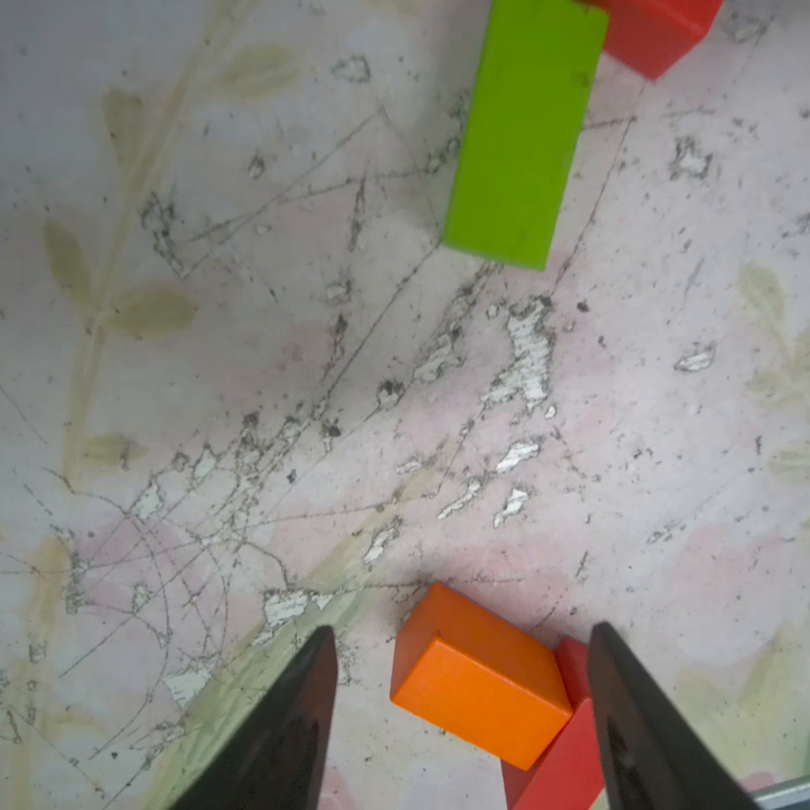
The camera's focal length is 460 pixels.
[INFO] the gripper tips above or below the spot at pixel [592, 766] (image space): above
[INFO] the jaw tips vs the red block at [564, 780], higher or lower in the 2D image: higher
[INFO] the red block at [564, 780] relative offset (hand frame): right by 4 centimetres, then down by 11 centimetres, then forward by 3 centimetres
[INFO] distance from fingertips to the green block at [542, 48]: 13 centimetres
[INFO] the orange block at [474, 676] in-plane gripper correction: right by 0 centimetres, then down by 6 centimetres
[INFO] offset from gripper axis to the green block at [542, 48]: right by 2 centimetres, then up by 11 centimetres
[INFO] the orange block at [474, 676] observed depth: 16 centimetres
